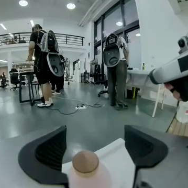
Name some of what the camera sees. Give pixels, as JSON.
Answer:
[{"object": "round brown cap", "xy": [85, 162]}]

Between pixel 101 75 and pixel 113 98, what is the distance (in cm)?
321.0

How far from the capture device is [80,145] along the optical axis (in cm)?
72.9

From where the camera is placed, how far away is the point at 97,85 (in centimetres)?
483.5

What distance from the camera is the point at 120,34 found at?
304.2 centimetres

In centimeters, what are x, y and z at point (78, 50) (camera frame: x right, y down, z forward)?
(-127.3, -346.8, 566.7)

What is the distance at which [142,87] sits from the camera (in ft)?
5.142

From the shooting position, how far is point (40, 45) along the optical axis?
1.140 meters

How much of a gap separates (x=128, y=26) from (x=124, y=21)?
20.23 inches

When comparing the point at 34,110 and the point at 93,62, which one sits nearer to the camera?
the point at 34,110

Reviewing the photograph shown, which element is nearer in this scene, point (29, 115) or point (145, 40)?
point (29, 115)

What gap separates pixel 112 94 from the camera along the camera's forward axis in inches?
66.96

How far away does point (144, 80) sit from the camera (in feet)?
4.967

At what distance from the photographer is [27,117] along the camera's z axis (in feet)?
3.708

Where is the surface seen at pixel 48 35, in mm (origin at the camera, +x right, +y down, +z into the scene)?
(-848, -1056, 1136)

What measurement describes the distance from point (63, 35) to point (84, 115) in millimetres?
6414

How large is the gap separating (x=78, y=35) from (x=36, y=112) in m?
6.587

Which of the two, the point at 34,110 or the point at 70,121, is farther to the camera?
the point at 34,110
